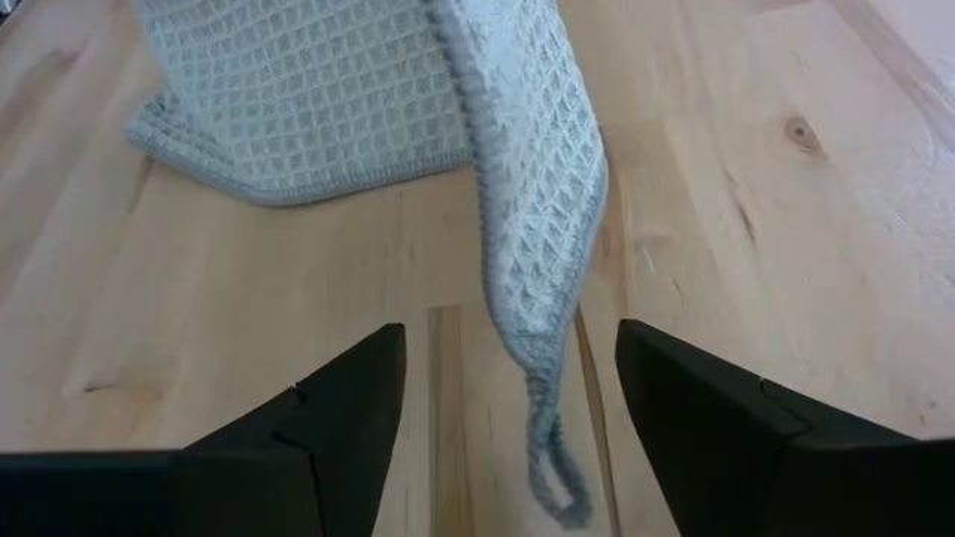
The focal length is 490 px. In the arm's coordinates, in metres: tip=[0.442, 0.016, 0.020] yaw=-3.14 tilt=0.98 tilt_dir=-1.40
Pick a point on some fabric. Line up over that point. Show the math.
Fabric: pixel (330, 97)
Going straight down, the gripper lands at: (538, 392)
Offset right in the picture ≈ -0.068 m
Offset up in the picture ≈ 0.110 m
Picture right, in the arm's axes = (cos(yaw), sin(yaw)) = (cos(-3.14), sin(-3.14)) = (-1.000, -0.002)
Picture up, in the arm's axes = (-sin(yaw), cos(yaw)) = (0.002, -1.000)
Move = offset right * picture right + offset up * picture up = -0.068 * (-1.000, -0.002) + 0.110 * (0.002, -1.000) = (0.068, -0.110) m
New position = tip + move = (0.442, 0.016) + (0.068, -0.110) = (0.510, -0.094) m
Distance to move = sqrt(0.068^2 + (-0.110)^2) = 0.129 m
Lined up already (within 0.02 m)? 0.129 >= 0.02, so no
